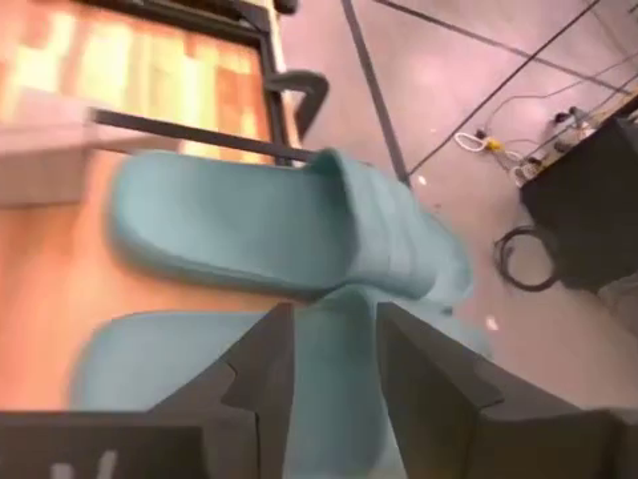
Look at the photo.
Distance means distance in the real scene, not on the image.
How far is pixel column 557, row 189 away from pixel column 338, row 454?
227.0 cm
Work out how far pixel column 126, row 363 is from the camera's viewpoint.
19.9 cm
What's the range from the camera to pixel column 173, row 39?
58.4 cm
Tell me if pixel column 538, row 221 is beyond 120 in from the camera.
no
